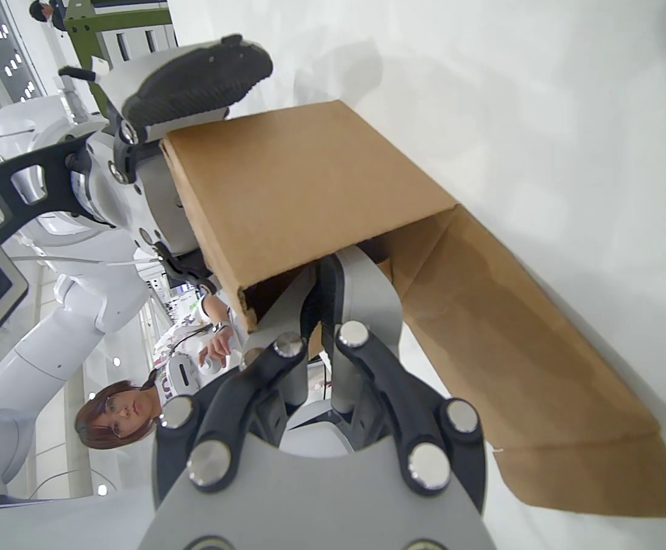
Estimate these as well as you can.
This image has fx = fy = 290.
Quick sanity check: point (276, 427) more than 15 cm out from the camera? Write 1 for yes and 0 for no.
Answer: 0
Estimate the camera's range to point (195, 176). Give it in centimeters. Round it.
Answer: 10 cm
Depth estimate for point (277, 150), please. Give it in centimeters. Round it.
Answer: 11 cm
